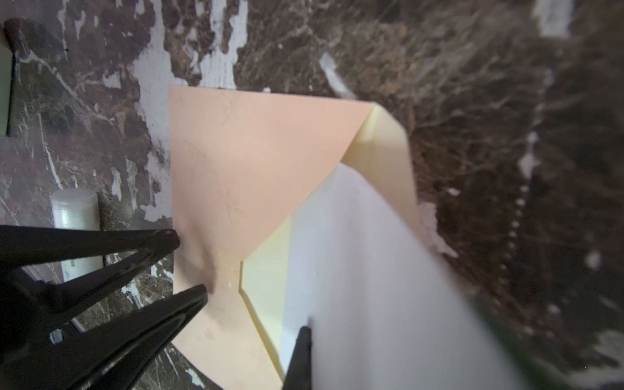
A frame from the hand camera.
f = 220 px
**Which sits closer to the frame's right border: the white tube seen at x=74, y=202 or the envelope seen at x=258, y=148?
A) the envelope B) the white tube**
A) the envelope

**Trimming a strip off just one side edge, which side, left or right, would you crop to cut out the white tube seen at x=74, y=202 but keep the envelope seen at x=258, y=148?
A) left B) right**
A) left

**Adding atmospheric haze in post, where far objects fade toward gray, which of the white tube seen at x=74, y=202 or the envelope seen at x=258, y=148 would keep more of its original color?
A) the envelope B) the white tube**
A) the envelope

